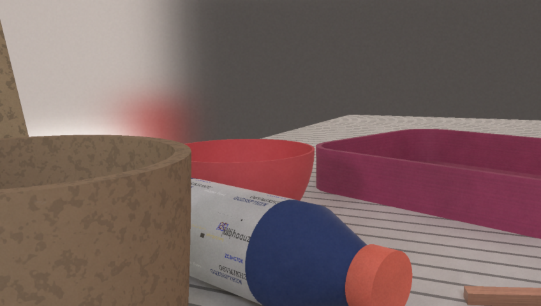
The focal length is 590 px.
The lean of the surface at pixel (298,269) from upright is 11°.
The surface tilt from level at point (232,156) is 79°.
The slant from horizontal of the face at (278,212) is 25°.
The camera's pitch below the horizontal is 9°.
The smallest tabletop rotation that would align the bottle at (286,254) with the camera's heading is 45°.
